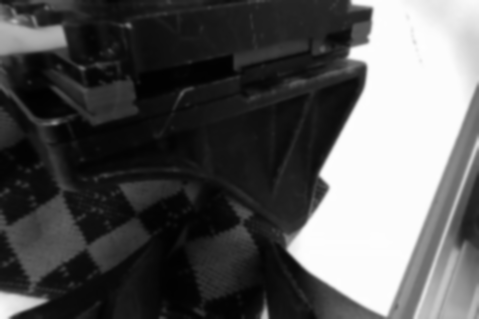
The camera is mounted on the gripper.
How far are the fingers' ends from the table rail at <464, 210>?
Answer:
20.7 cm
